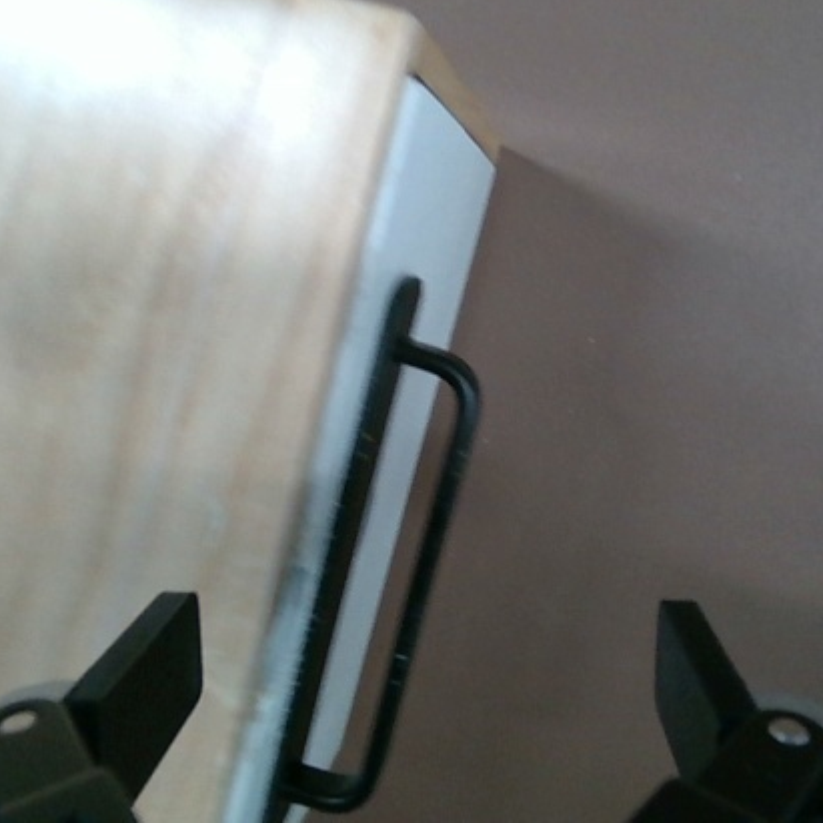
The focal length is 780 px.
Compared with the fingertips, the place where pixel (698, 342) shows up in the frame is higher.
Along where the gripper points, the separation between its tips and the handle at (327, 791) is 6.3 centimeters.
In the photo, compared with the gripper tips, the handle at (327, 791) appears lower.
